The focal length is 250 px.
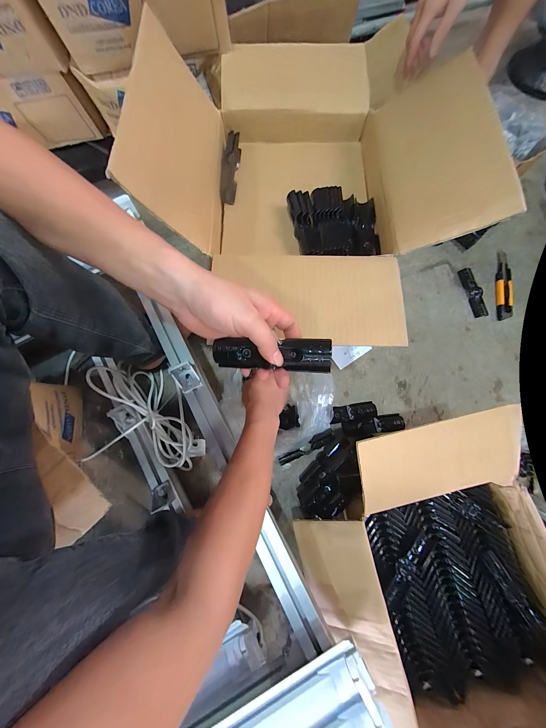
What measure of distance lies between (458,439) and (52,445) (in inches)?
26.23

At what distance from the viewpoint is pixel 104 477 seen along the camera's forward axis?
0.548 m

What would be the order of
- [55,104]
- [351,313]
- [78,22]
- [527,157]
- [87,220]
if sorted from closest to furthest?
1. [87,220]
2. [351,313]
3. [78,22]
4. [55,104]
5. [527,157]

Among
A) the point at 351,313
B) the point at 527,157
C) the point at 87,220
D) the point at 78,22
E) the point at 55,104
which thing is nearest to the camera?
the point at 87,220

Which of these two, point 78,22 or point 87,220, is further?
point 78,22

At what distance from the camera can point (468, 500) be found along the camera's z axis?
1.504ft

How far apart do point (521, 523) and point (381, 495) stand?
0.922 ft

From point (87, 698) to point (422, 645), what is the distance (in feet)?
1.738

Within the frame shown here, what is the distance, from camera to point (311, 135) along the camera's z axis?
1.591 feet

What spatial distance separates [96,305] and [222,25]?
54.3 centimetres

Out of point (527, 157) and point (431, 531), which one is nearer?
point (431, 531)

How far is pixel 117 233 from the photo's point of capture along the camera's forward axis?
21.6 cm

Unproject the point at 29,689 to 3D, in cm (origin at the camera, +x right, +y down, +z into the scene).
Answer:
(-13.2, 17.6, 13.6)

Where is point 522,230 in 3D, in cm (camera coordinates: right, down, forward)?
(67.4, -36.1, 67.6)

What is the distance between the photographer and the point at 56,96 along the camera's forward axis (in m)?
0.494

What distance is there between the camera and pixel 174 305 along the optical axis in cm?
23.7

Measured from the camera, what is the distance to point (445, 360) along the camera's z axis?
1.974ft

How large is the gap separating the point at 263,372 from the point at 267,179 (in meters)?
0.490

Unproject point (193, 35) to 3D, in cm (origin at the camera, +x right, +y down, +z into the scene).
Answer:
(-13.5, -56.0, 42.6)

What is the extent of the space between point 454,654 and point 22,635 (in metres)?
0.609

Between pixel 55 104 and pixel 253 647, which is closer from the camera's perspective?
pixel 253 647

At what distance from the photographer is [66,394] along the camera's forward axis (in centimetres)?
53.8

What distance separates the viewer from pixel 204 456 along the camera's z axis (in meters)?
0.560
